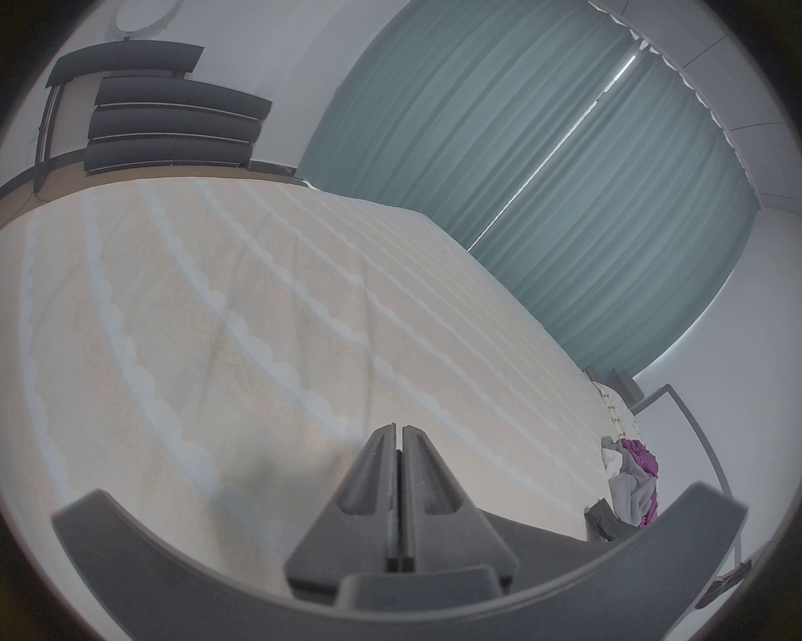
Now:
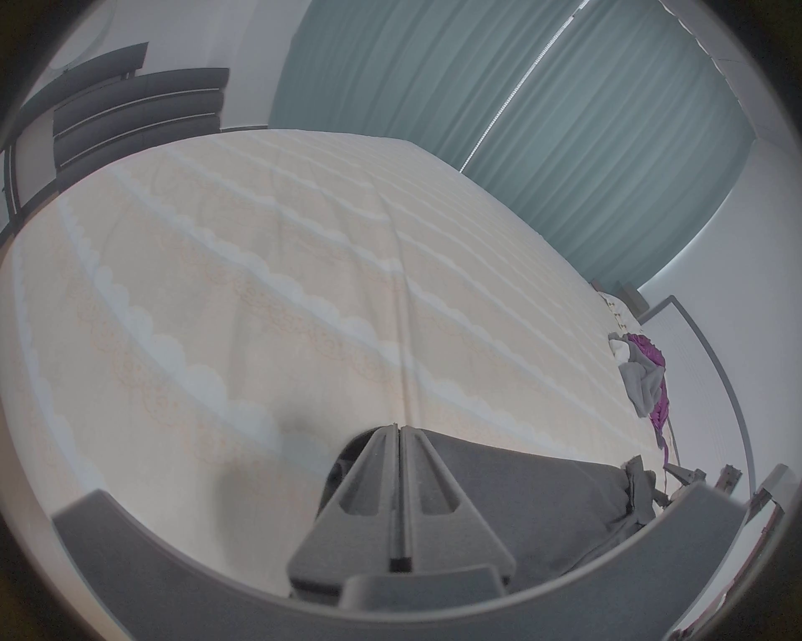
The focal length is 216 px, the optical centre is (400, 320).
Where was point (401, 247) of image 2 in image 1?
[373, 388]
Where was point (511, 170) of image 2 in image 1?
[518, 254]
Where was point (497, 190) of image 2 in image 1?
[501, 272]
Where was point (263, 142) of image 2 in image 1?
[257, 201]
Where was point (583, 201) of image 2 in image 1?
[586, 290]
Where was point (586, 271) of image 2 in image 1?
[583, 359]
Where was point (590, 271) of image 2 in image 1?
[586, 358]
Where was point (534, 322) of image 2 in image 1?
[524, 467]
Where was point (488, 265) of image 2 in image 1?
[482, 393]
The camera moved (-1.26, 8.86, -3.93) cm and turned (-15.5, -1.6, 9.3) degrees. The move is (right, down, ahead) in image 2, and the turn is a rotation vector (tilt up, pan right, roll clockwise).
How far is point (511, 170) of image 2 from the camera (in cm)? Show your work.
Match in image 1: (518, 254)
Lens distortion: too large to triangulate
Depth ≈ 111.3 cm
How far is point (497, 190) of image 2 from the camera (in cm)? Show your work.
Match in image 1: (501, 272)
Lens distortion: too large to triangulate
Depth ≈ 121.6 cm
